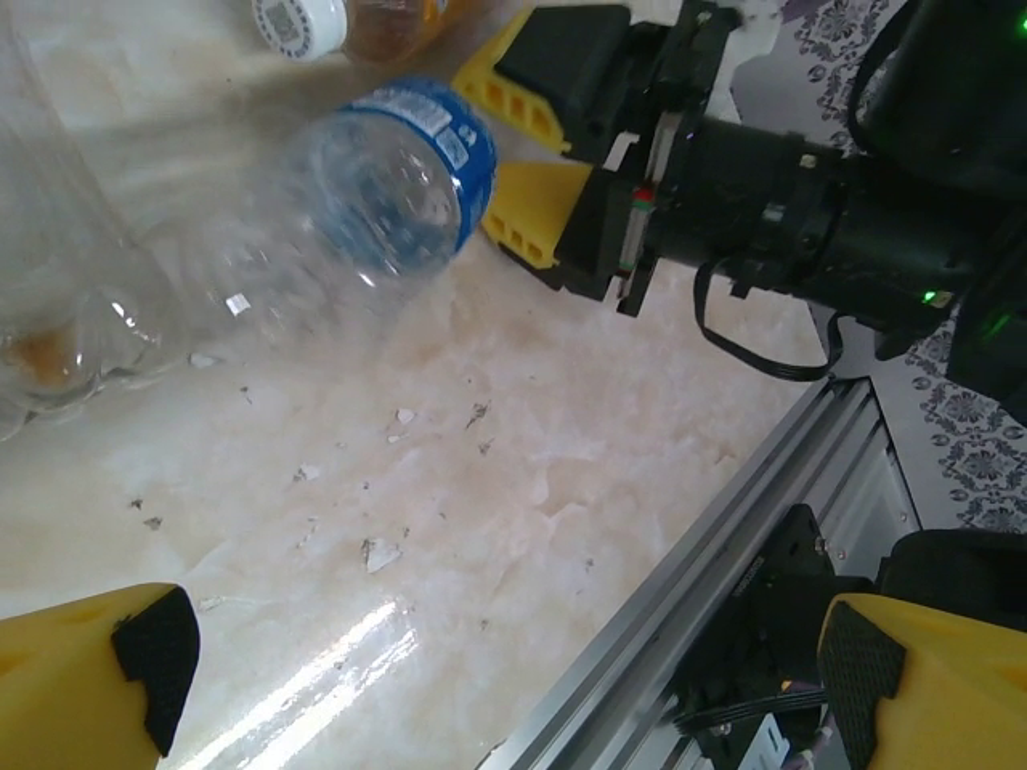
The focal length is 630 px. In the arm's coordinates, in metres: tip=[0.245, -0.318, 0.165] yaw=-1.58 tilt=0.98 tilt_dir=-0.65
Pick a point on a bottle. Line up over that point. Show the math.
Bottle: at (376, 193)
Going straight down, the gripper lands at: (194, 589)
Error right in the picture ≈ 0.030 m
Error up in the picture ≈ 0.135 m
Picture right, in the arm's axes = (cos(yaw), sin(yaw)) = (cos(-1.58), sin(-1.58)) = (-0.009, -1.000)
Picture up, in the arm's axes = (-sin(yaw), cos(yaw)) = (1.000, -0.009)
Move = error right * picture right + error up * picture up = 0.030 * (-0.009, -1.000) + 0.135 * (1.000, -0.009) = (0.135, -0.031) m
Goal = tip + move = (0.245, -0.318) + (0.135, -0.031) = (0.380, -0.349) m
Distance to move = sqrt(0.135^2 + (-0.031)^2) = 0.139 m
Lined up to begin with (within 0.02 m)? 0.139 >= 0.02, so no
